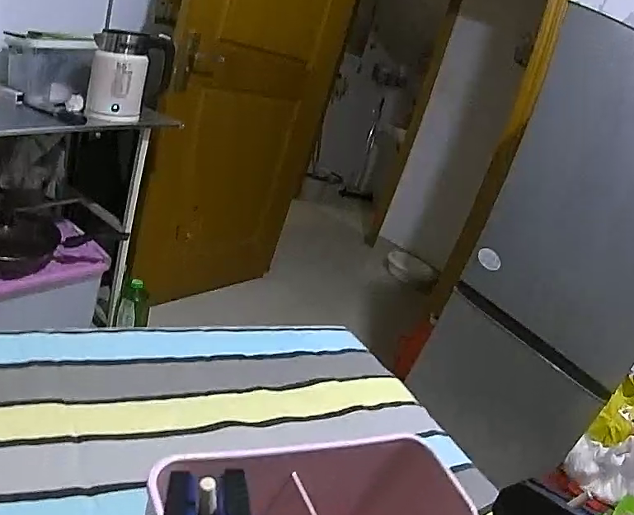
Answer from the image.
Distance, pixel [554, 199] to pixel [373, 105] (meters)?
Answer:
Around 3.18 meters
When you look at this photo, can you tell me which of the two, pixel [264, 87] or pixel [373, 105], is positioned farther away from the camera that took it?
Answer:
Pixel [373, 105]
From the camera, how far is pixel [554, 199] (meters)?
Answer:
Around 1.08 meters
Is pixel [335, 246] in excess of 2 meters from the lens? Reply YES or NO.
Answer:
YES
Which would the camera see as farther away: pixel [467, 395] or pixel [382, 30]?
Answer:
Pixel [382, 30]
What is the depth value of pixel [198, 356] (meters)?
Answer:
Around 0.49 meters
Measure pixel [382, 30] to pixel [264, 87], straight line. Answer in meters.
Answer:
Around 2.43 meters
